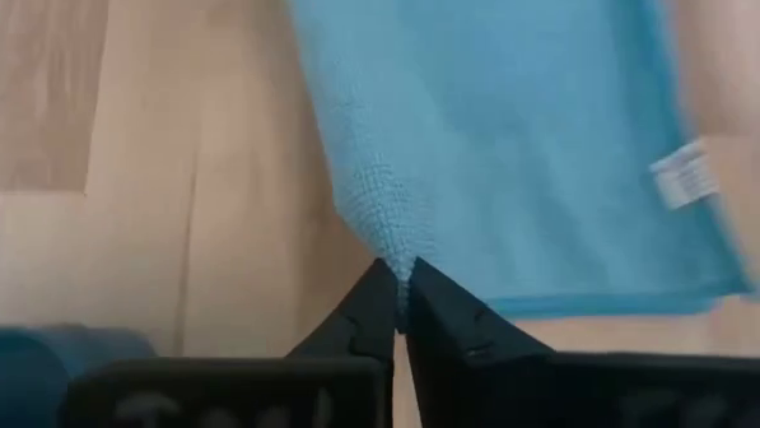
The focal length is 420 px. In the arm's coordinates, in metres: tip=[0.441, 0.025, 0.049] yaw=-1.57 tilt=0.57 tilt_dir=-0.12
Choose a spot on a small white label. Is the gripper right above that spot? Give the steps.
Small white label: pixel (682, 172)
Where the gripper would land: (369, 278)
Gap right in the picture ~ 0.144 m
Gap up in the picture ~ 0.048 m
Picture right, in the arm's axes = (cos(yaw), sin(yaw)) = (cos(-1.57), sin(-1.57)) = (0.001, -1.000)
Picture up, in the arm's axes = (-sin(yaw), cos(yaw)) = (1.000, 0.001)
Move = gap right * picture right + gap up * picture up = 0.144 * (0.001, -1.000) + 0.048 * (1.000, 0.001) = (0.048, -0.144) m
Goal = tip + move = (0.441, 0.025) + (0.048, -0.144) = (0.489, -0.119) m
Length of the move = sqrt(0.048**2 + (-0.144)**2) = 0.152 m
Lined up (within 0.02 m)? 0.152 >= 0.02, so no
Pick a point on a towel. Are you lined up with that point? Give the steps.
Towel: pixel (504, 135)
Where the gripper would land: (369, 278)
Gap right in the picture ~ 0.060 m
Gap up in the picture ~ 0.062 m
Picture right, in the arm's axes = (cos(yaw), sin(yaw)) = (cos(-1.57), sin(-1.57)) = (0.001, -1.000)
Picture up, in the arm's axes = (-sin(yaw), cos(yaw)) = (1.000, 0.001)
Move = gap right * picture right + gap up * picture up = 0.060 * (0.001, -1.000) + 0.062 * (1.000, 0.001) = (0.062, -0.060) m
Goal = tip + move = (0.441, 0.025) + (0.062, -0.060) = (0.503, -0.035) m
Length of the move = sqrt(0.062**2 + (-0.060)**2) = 0.086 m
Lined up (within 0.02 m)? 0.086 >= 0.02, so no
